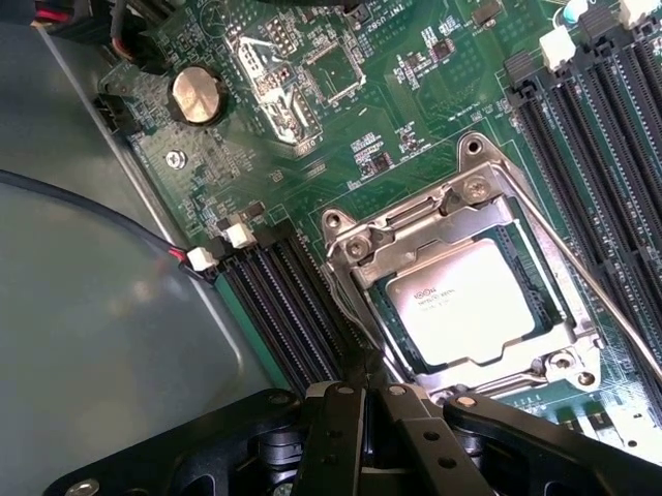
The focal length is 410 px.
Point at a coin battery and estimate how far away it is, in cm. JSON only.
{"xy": [198, 94], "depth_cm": 15.2}
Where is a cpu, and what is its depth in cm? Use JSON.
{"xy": [465, 302], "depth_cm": 14.5}
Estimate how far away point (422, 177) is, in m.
0.145
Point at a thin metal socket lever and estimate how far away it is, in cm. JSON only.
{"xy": [591, 278], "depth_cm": 13.3}
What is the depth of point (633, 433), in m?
0.150
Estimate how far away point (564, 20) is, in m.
0.121
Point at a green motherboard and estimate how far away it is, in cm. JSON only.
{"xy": [341, 164], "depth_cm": 15.1}
